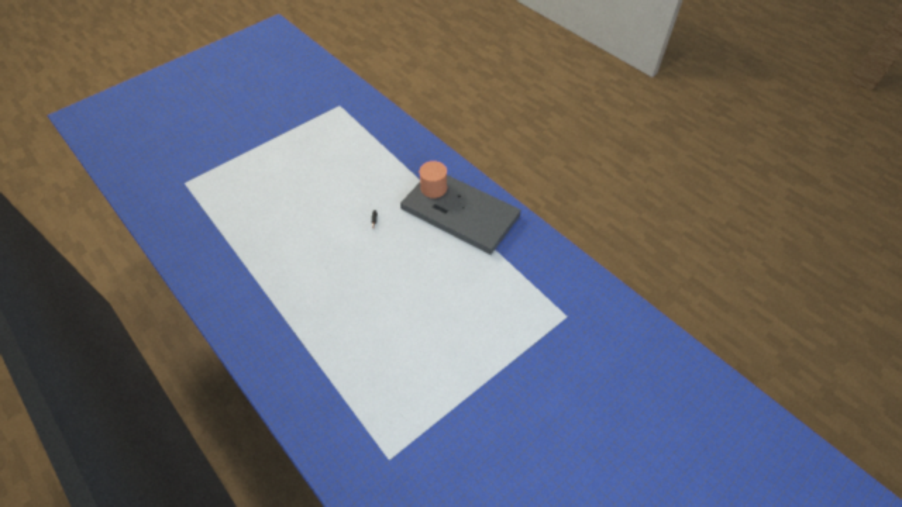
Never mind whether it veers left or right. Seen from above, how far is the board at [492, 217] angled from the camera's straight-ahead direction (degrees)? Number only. 57
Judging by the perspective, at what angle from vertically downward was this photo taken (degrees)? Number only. 36
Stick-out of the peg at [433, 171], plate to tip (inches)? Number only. 1.8
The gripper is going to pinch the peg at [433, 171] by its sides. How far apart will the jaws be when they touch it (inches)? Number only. 1.9
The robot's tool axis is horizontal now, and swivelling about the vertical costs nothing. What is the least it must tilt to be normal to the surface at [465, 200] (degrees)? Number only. 90
